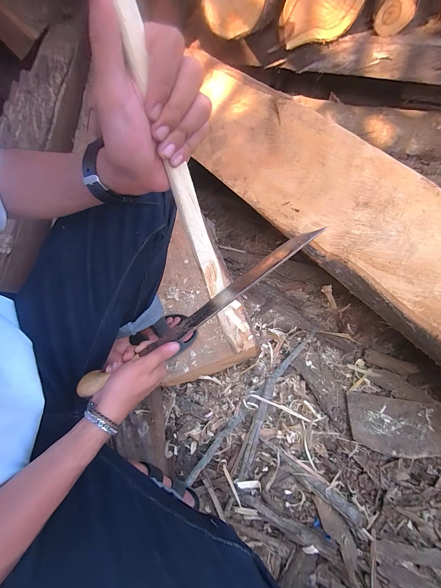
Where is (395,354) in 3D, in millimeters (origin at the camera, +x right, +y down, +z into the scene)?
(566, 198, 822)

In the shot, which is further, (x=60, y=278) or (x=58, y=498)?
(x=60, y=278)

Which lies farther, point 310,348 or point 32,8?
point 32,8

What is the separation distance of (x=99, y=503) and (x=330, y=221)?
0.71m

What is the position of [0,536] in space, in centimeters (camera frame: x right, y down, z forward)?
(-20.5, 22.7, 22.8)

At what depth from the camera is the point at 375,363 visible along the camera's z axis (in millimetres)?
785

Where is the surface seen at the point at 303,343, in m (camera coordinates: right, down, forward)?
(0.261, 0.158, 0.803)

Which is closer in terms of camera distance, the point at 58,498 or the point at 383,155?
the point at 58,498

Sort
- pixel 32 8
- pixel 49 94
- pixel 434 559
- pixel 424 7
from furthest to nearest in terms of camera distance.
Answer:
pixel 32 8
pixel 49 94
pixel 424 7
pixel 434 559

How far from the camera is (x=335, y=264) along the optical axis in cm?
66.1

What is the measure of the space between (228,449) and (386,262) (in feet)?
2.12

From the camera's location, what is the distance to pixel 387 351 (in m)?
0.82

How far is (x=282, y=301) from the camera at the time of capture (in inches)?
35.11

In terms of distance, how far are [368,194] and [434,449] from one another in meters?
0.67

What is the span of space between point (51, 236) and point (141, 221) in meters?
0.14

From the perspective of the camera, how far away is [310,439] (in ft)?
2.26

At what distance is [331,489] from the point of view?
2.049 ft

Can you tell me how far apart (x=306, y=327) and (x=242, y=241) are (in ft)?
1.47

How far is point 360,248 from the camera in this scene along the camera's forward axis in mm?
630

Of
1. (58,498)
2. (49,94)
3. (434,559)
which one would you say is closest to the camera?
(58,498)

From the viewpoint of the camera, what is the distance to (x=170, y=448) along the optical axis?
0.71 m

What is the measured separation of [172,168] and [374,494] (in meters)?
0.83

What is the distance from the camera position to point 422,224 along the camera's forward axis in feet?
1.88
